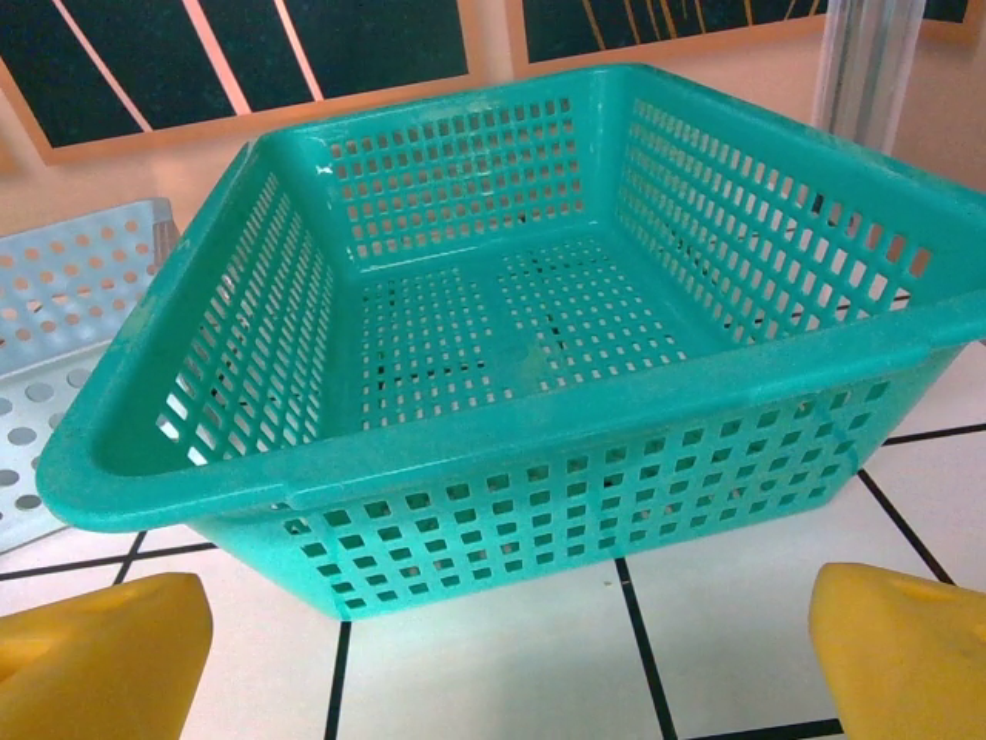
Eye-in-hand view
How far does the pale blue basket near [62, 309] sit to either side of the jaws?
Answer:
Best guess: 29cm to the left.
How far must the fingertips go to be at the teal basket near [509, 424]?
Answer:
About 4cm.
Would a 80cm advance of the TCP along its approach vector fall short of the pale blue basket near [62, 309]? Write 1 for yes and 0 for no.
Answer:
0
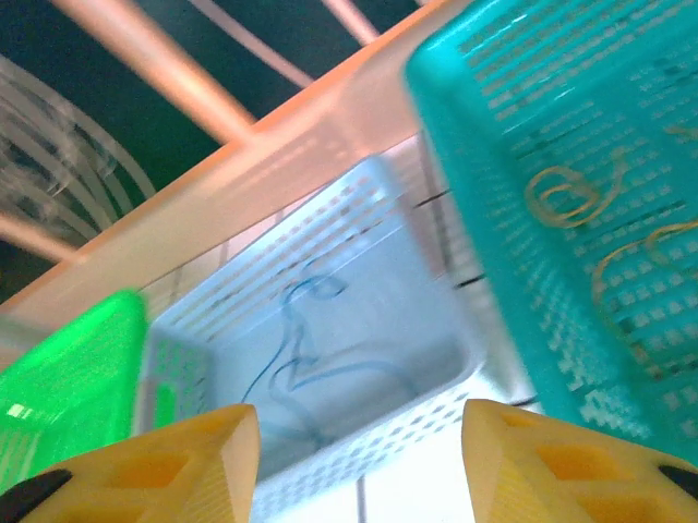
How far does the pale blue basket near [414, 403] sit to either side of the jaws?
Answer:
Best guess: 3cm to the right.
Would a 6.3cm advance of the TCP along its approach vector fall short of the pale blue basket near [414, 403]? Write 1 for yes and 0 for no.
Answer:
1
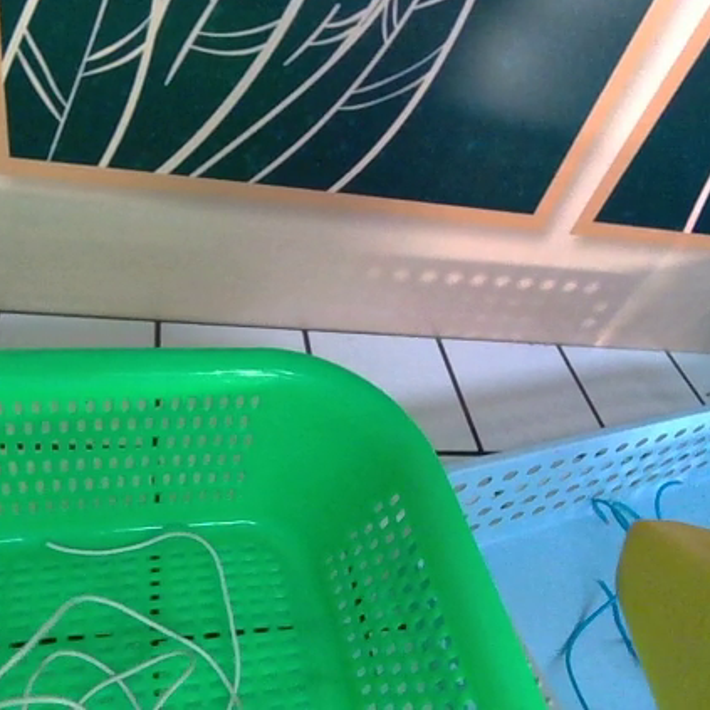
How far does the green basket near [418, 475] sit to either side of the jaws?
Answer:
Best guess: 6cm to the right.
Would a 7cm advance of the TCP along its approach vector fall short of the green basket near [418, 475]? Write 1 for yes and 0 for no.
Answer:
1
